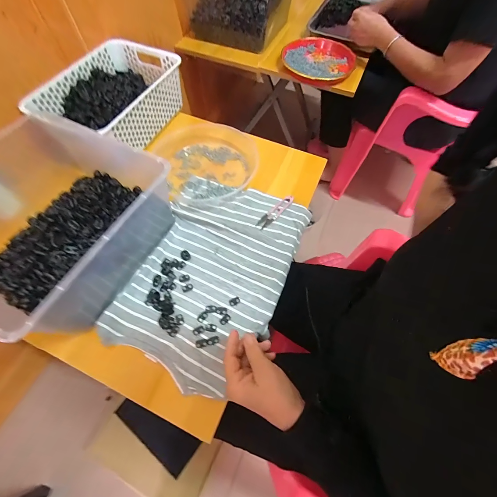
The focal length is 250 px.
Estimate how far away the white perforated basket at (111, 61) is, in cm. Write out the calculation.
Edges: (18, 108), (180, 58)
Physical size ≈ 39.3 cm
Size in pixels = √((180 − 18)² + (108 − 58)²) = 170 px
Depth = focal length × physical size / size in pixels = 250 × 39.3 / 170 = 57.8 cm
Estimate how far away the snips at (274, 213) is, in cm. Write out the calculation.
Edges: (258, 227), (292, 197)
Physical size ≈ 9.4 cm
Size in pixels = √((292 − 258)² + (227 − 197)²) = 45 px
Depth = focal length × physical size / size in pixels = 250 × 9.4 / 45 = 52.2 cm
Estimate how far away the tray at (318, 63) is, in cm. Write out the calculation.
Edges: (282, 50), (353, 70)
Physical size ≈ 22.2 cm
Size in pixels = √((353 − 282)² + (70 − 50)²) = 74 px
Depth = focal length × physical size / size in pixels = 250 × 22.2 / 74 = 75.0 cm
